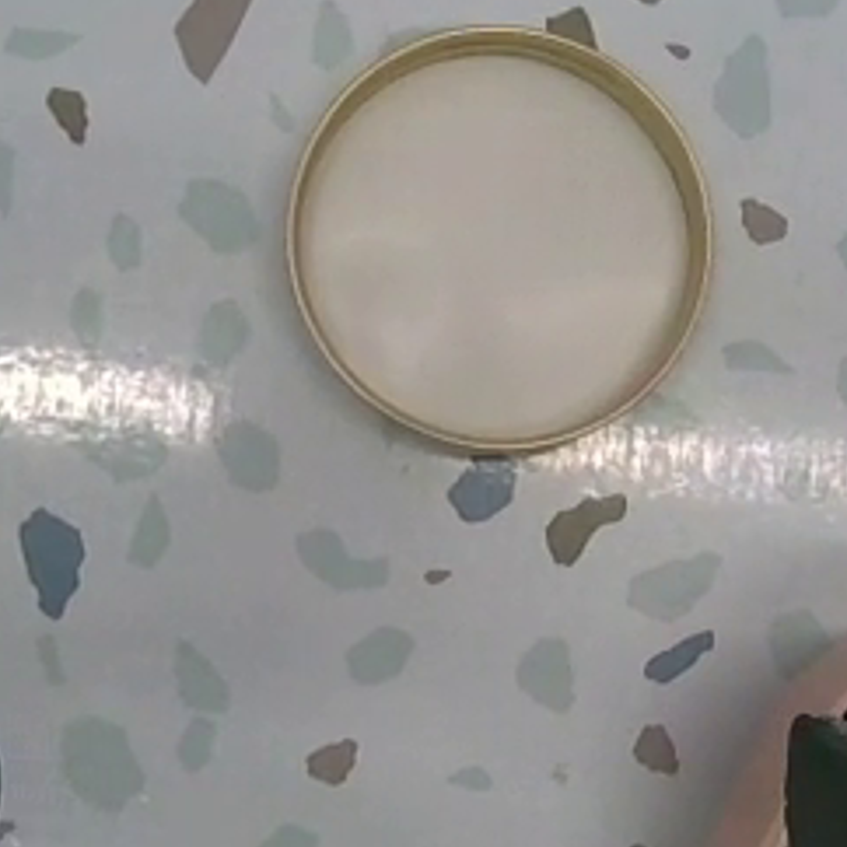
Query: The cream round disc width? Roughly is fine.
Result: Looks like 0.09 meters.
